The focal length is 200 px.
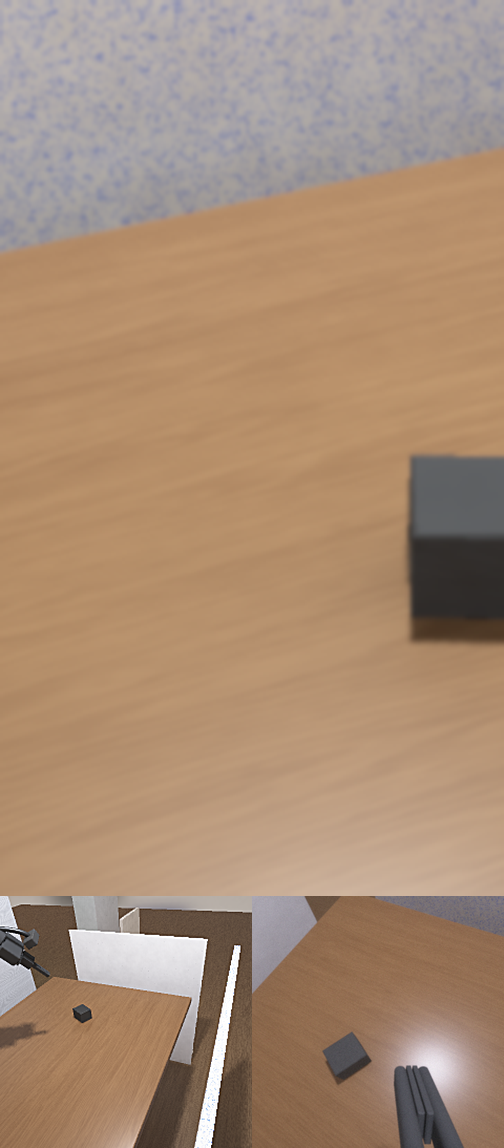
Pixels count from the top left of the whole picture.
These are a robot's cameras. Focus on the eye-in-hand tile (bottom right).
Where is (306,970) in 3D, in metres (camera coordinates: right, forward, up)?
(-0.161, 0.465, 0.116)

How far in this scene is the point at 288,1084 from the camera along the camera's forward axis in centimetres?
36.5

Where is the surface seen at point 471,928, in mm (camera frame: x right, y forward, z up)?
(206, 444, 205)

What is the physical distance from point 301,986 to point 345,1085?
9.34 inches

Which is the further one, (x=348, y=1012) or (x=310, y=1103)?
(x=348, y=1012)

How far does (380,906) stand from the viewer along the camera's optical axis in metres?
0.515

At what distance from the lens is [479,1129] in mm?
294

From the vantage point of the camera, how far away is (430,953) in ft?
1.420

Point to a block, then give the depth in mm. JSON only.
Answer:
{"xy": [346, 1056], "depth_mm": 321}

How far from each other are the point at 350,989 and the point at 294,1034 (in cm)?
14.2

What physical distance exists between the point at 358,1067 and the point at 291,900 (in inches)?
25.19

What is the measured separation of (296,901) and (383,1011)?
57.0cm

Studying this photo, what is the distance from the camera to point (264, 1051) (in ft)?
1.307

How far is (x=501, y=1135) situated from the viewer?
0.941 ft

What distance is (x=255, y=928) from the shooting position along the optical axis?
0.626 metres

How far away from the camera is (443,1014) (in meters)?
0.374
